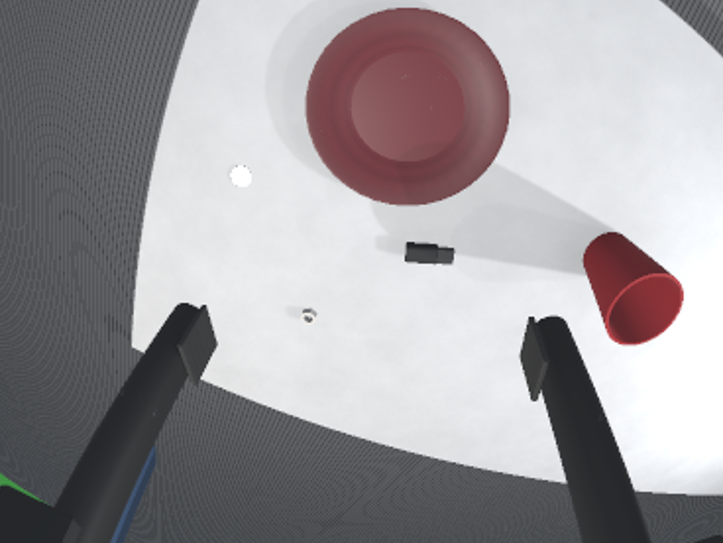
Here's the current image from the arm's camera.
Can you tell how far the cup seen at [641, 301] is from the camera in centimeters? 37.7 cm or so.
Depth of the plug seen at [429, 254] from the viewer in centimeters? About 41.9 cm from the camera.
Has the coin seen at [240, 176] got more than 100 cm of space between it and the camera? No
Compare the depth of the surface at [211, 85] and the surface at [503, 486]; which is closer to the camera? The surface at [211, 85], by the look of it.
